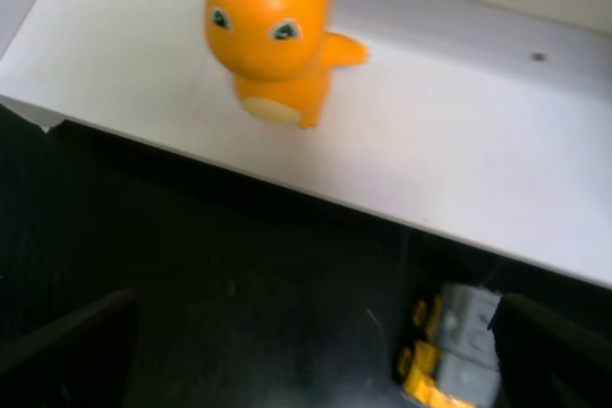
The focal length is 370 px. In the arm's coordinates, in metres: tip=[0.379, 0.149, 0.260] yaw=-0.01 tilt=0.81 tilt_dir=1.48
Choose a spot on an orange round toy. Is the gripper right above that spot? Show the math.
Orange round toy: at (275, 51)
Where the gripper would land: (288, 335)
Gap right in the image: about -0.012 m
Gap up in the image: about 0.132 m
Image right, in the arm's axes = (cos(yaw), sin(yaw)) = (cos(-0.01), sin(-0.01)) = (1.000, -0.010)
Image up, in the arm's axes = (-sin(yaw), cos(yaw)) = (0.010, 1.000)
Move = gap right * image right + gap up * image up = -0.012 * (1.000, -0.010) + 0.132 * (0.010, 1.000) = (-0.011, 0.132) m
Goal = tip + move = (0.379, 0.149) + (-0.011, 0.132) = (0.368, 0.281) m
Distance to move = sqrt((-0.011)^2 + 0.132^2) = 0.132 m
Lined up (within 0.02 m)? 0.132 >= 0.02, so no
